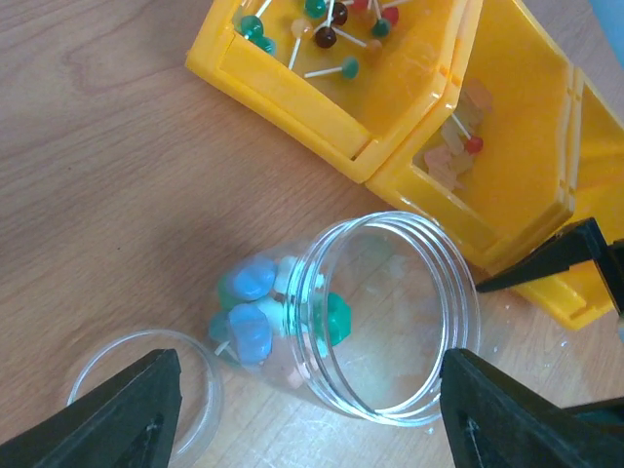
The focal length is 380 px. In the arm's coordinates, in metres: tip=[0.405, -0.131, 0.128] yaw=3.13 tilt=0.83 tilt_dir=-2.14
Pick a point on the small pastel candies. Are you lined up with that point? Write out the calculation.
Small pastel candies: at (252, 327)
Spot straight below the gripper: (197, 351)
Gap right in the image ≈ 0.008 m
Gap up in the image ≈ 0.012 m
Image right, in the arm's axes = (cos(yaw), sin(yaw)) = (cos(3.13), sin(3.13)) = (-1.000, 0.012)
Image up, in the arm's axes = (-sin(yaw), cos(yaw)) = (-0.012, -1.000)
Move = gap right * image right + gap up * image up = 0.008 * (-1.000, 0.012) + 0.012 * (-0.012, -1.000) = (-0.008, -0.012) m
Goal = tip + move = (0.405, -0.131) + (-0.008, -0.012) = (0.397, -0.143) m
Length of the move = sqrt((-0.008)^2 + (-0.012)^2) = 0.014 m
Lined up (within 0.02 m)? 0.014 < 0.02, so yes
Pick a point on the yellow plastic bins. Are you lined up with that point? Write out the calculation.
Yellow plastic bins: at (292, 102)
Spot straight below the gripper: (197, 351)
Gap right in the image ≈ 0.032 m
Gap up in the image ≈ 0.128 m
Image right, in the arm's axes = (cos(yaw), sin(yaw)) = (cos(3.13), sin(3.13)) = (-1.000, 0.012)
Image up, in the arm's axes = (-sin(yaw), cos(yaw)) = (-0.012, -1.000)
Move = gap right * image right + gap up * image up = 0.032 * (-1.000, 0.012) + 0.128 * (-0.012, -1.000) = (-0.034, -0.128) m
Goal = tip + move = (0.405, -0.131) + (-0.034, -0.128) = (0.371, -0.259) m
Length of the move = sqrt((-0.034)^2 + (-0.128)^2) = 0.132 m
Lined up (within 0.02 m)? 0.132 >= 0.02, so no
